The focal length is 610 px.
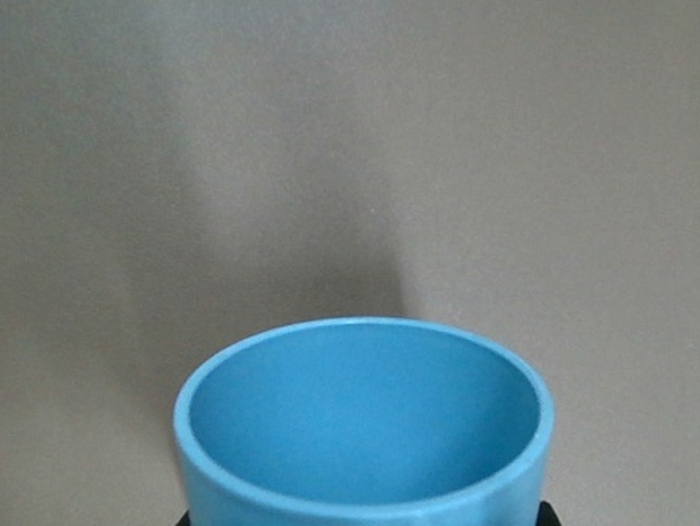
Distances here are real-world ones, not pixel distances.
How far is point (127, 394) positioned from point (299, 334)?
0.07 metres

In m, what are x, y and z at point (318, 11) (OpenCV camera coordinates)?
(-0.009, -0.076, 0.193)

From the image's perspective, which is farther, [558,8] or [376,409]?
[558,8]

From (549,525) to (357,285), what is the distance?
0.09 meters

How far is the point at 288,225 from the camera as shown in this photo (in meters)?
0.19

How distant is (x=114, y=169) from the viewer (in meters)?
0.19

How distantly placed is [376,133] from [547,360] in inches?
3.74

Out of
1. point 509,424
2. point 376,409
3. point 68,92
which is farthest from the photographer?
point 68,92

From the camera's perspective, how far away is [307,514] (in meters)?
0.10

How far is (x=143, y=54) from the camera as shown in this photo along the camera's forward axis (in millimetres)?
188

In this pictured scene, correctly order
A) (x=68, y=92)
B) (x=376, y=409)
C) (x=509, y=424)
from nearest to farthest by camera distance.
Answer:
(x=509, y=424) → (x=376, y=409) → (x=68, y=92)

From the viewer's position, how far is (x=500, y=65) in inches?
7.78

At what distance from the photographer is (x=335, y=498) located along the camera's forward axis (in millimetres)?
168

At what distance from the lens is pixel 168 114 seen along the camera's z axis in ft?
0.62

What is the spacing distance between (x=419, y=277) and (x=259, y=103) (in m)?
0.07

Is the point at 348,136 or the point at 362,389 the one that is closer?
the point at 362,389

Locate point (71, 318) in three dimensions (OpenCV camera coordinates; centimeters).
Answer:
(-8.2, 1.7, 18.8)

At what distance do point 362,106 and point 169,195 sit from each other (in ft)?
0.21

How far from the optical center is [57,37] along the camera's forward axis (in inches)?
7.31

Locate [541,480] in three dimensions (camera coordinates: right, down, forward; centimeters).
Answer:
(3.9, 4.5, 11.9)

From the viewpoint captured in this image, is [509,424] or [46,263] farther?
[46,263]

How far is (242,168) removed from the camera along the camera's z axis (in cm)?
19.2
